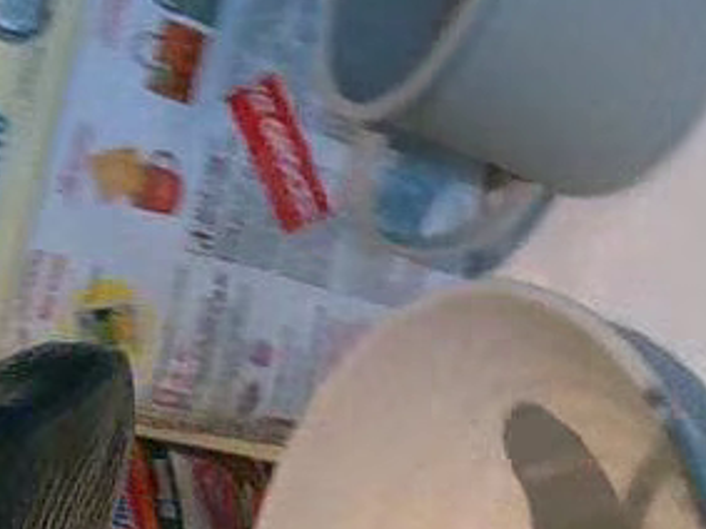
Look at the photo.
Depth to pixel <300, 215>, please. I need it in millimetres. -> Roughly 282 millimetres.
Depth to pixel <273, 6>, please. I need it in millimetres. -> Roughly 274 millimetres.
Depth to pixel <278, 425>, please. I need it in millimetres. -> Roughly 286 millimetres.
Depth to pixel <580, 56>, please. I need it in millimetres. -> Roughly 240 millimetres.
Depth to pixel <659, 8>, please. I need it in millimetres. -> Roughly 246 millimetres.
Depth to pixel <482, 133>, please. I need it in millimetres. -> Roughly 253 millimetres.
